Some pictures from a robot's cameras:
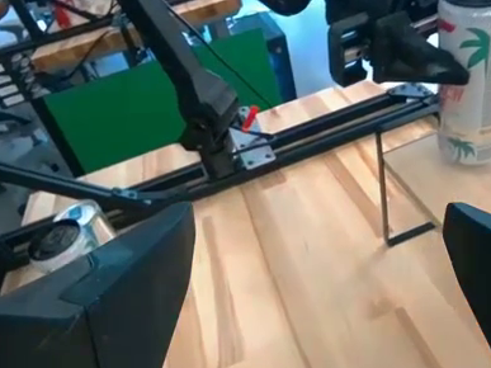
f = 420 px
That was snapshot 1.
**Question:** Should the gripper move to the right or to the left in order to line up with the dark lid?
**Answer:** left

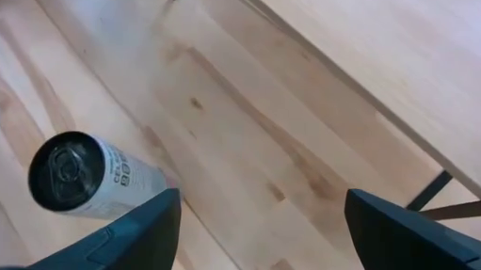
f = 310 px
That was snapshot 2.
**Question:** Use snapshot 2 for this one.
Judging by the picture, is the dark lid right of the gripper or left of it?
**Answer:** left

